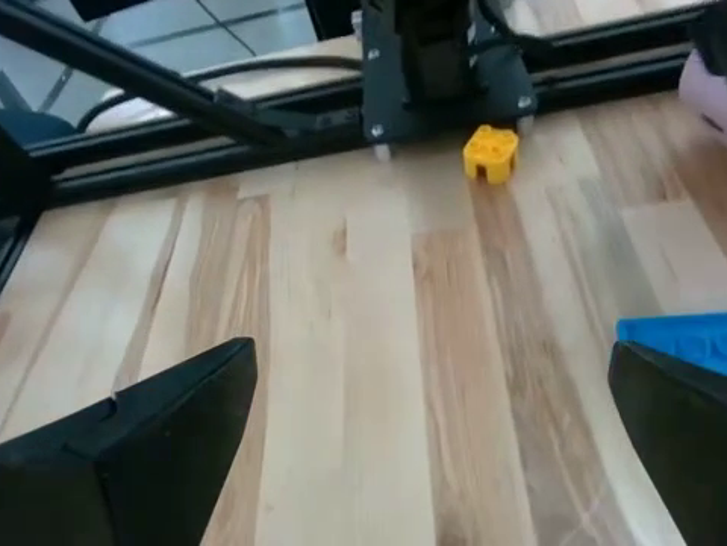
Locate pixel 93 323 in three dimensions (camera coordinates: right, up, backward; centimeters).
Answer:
(-18.6, -3.5, -34.9)

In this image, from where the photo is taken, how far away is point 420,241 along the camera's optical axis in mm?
322

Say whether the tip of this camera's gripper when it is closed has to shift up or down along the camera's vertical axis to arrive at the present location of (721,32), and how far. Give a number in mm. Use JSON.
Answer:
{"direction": "up", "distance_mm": 100}

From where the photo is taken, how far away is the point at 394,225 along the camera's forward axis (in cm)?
33.6

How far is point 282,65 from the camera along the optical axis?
489 millimetres

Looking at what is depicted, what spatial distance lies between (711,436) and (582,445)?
16.7 cm

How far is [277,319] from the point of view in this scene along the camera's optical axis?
31.3cm

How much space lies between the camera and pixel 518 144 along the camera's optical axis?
1.159 ft

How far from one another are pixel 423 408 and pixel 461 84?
230 mm

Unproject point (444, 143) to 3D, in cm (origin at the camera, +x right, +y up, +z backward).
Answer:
(6.2, 9.9, -37.4)

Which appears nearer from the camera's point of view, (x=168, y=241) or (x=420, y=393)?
(x=420, y=393)

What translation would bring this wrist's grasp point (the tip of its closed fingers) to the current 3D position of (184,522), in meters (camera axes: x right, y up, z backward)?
(-0.046, -0.021, 0.028)

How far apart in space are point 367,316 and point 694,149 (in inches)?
9.50

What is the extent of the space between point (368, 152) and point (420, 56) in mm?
84

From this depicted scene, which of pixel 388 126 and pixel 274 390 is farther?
pixel 388 126

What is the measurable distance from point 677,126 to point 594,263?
134 mm

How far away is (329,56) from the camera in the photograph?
0.473 metres

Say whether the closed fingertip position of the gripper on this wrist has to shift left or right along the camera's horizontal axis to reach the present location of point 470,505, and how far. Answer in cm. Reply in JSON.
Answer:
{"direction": "right", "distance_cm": 3.2}

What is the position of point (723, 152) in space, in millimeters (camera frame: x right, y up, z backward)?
(233, 78, -304)

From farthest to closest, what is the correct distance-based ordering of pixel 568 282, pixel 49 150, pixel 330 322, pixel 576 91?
pixel 49 150
pixel 576 91
pixel 330 322
pixel 568 282

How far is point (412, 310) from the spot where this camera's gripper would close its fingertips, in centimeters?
18.5

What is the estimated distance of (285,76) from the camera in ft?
1.575

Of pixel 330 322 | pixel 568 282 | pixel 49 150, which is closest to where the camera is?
pixel 568 282

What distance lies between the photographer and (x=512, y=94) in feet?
1.134

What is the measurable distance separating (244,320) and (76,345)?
4.76 inches

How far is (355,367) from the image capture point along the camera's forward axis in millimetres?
279

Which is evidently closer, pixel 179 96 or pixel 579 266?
pixel 579 266
